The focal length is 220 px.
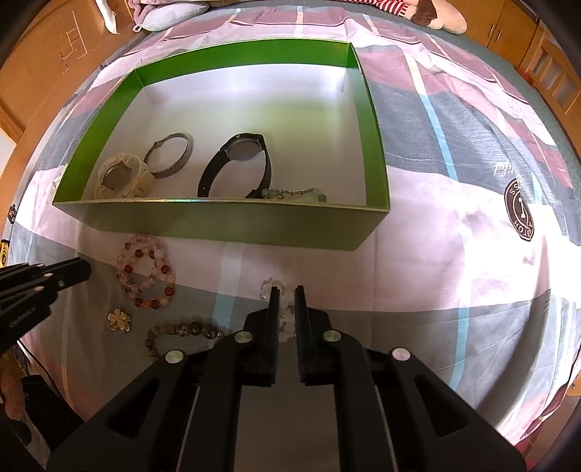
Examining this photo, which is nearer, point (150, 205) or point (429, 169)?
point (150, 205)

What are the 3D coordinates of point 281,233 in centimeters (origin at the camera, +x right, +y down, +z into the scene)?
(-0.3, -0.2, 14.3)

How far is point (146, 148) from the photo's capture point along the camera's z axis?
213 millimetres

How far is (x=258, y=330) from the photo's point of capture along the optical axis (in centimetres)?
8.5

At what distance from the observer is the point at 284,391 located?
0.446 ft

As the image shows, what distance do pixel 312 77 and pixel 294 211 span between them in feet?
0.663

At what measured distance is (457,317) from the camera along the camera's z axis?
14.3 centimetres

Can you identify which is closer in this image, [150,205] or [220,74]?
[150,205]

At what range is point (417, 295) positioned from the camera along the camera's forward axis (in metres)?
0.153

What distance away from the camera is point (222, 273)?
0.545 ft

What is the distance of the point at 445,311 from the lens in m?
0.146

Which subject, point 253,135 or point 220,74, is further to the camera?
point 220,74

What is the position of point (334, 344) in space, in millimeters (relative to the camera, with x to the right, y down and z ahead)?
(17, 39, 73)

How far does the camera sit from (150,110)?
0.238 meters

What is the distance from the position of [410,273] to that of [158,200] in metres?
0.184

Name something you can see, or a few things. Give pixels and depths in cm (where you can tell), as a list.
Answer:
- clear bead bracelet (267, 286)
- grey bangle (170, 154)
- black watch (239, 163): 19.6 cm
- pillow (170, 14)
- pale green bead bracelet (294, 194)
- plush toy (435, 14)

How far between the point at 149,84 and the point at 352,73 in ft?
0.843

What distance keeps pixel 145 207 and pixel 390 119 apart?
0.828ft
